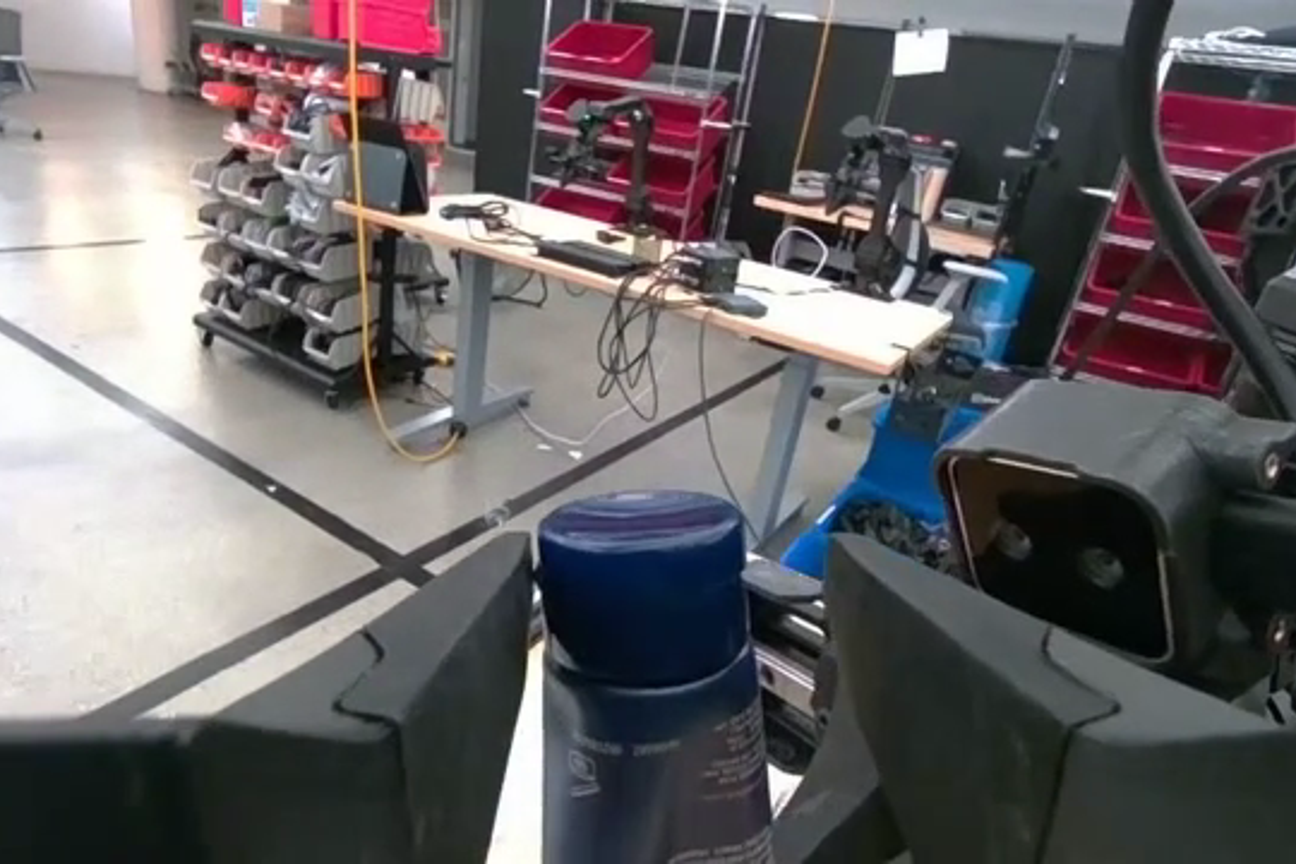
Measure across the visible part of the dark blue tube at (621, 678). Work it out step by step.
Physical size ≈ 2.9 cm
Endpoints: (546, 679), (755, 677)
Apparent size = √((755 - 546)² + (679 - 677)²) = 209 px
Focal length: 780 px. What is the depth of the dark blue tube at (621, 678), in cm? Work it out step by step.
Distance from the camera = focal length × physical size / apparent size = 780 × 2.9 / 209 = 10.8 cm
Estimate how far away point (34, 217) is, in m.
4.439
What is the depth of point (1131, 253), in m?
3.311
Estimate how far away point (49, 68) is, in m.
6.318
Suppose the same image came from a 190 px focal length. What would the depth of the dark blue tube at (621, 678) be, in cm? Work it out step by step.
Distance from the camera = focal length × physical size / apparent size = 190 × 2.9 / 209 = 2.6 cm
